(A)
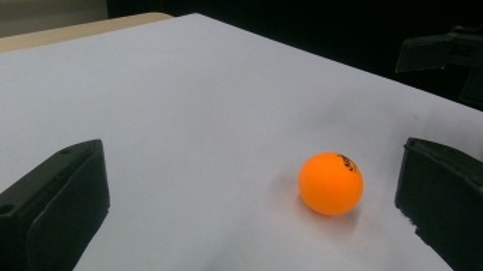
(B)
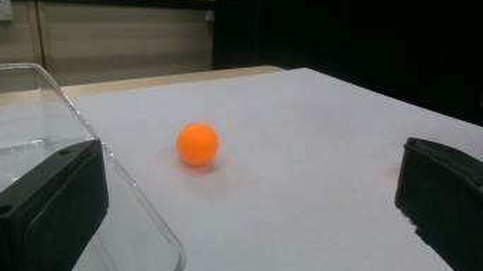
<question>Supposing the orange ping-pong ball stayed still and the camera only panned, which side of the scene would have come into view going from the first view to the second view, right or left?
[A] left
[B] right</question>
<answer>[B] right</answer>
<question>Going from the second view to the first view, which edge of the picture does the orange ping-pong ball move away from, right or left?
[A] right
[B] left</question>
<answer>[B] left</answer>
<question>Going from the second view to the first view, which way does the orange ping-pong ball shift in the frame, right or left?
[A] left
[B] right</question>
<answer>[B] right</answer>
